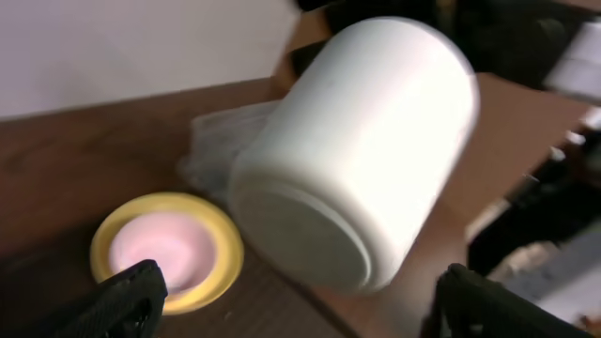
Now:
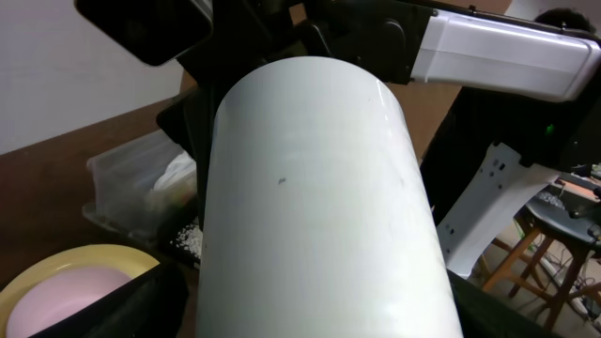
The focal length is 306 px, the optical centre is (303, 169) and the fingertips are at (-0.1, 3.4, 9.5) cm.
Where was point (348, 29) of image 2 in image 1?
[495, 20]
